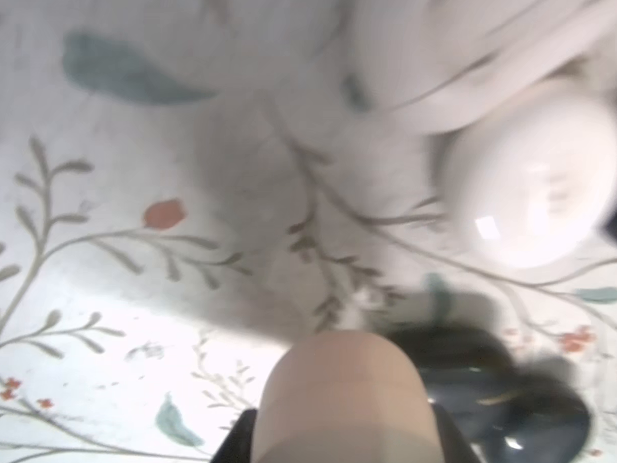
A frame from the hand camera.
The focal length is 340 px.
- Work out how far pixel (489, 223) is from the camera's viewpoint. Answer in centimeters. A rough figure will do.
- 9 cm.
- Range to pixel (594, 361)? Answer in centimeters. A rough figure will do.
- 14 cm.
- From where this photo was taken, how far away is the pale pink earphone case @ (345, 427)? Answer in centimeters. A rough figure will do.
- 6 cm.
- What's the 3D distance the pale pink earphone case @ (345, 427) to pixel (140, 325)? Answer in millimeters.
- 73 mm.
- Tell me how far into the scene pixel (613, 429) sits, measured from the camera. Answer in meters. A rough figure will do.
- 0.17 m.
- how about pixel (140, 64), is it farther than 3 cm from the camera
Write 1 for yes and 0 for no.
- 1
